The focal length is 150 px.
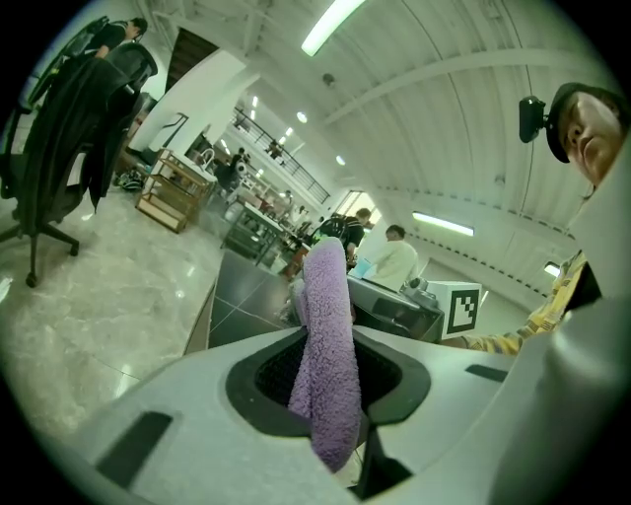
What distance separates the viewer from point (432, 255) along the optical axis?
144.14 inches

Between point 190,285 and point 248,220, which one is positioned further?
point 248,220

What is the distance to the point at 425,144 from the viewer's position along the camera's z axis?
5.012 ft

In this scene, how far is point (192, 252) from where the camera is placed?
1426 mm

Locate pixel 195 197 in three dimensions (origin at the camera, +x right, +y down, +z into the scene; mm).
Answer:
(-1620, -713, 1534)

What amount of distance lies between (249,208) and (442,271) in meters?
4.786

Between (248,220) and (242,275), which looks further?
(248,220)

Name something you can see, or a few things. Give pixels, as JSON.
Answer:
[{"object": "fluffy purple cloth", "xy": [326, 345]}]

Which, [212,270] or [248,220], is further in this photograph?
[248,220]

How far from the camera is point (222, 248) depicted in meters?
2.079

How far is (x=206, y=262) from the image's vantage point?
1499 mm

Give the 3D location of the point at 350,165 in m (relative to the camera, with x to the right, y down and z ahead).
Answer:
(0.629, -1.865, 2.878)

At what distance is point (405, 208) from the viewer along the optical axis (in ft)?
10.684

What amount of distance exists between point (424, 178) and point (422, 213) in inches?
26.12

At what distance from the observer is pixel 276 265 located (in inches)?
108.69

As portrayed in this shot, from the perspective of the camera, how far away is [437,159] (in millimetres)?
1590

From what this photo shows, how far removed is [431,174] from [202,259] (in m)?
3.456

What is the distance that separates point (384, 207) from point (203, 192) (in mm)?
3844
